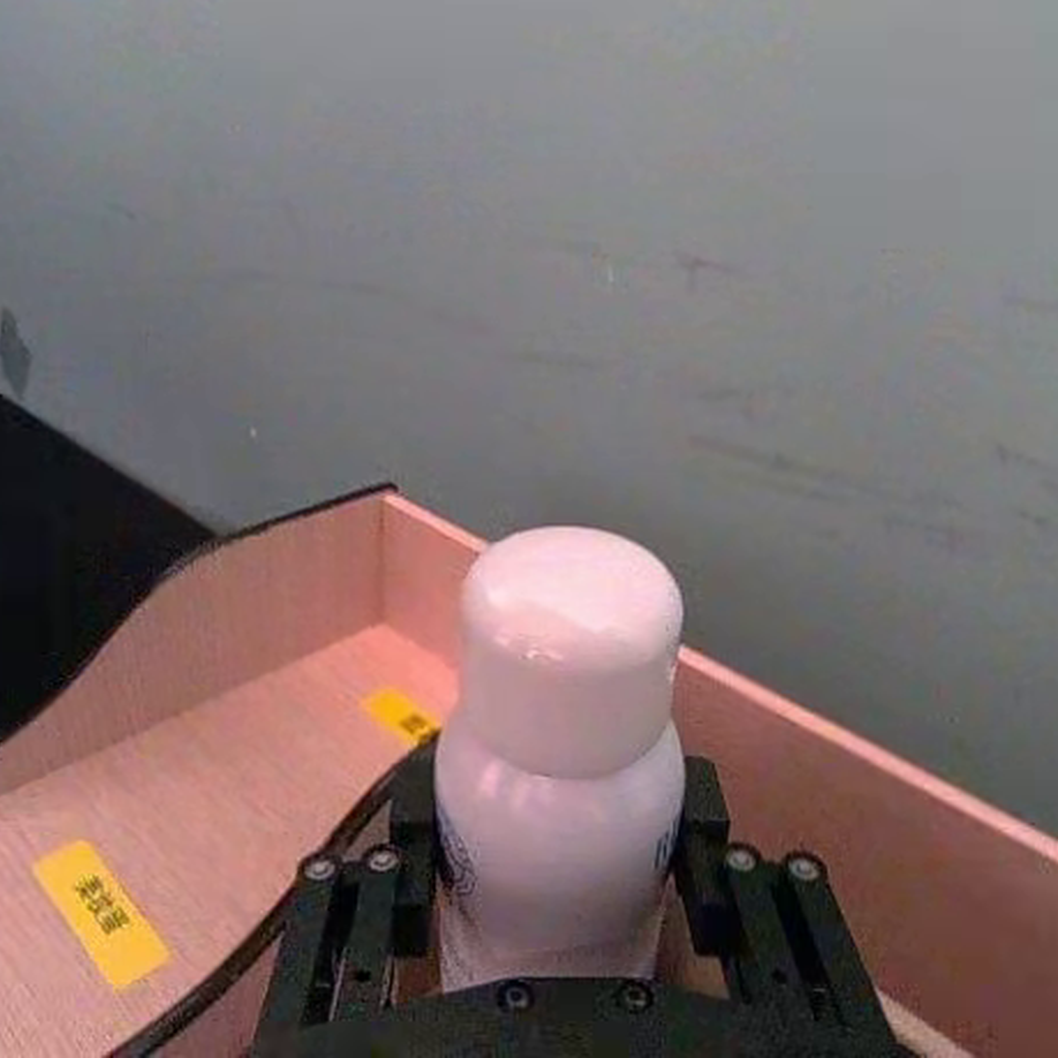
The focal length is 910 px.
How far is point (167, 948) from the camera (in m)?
0.22
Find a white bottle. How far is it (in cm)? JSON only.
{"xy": [556, 752], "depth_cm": 12.8}
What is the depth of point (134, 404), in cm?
61.6
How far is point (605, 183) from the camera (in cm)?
31.5
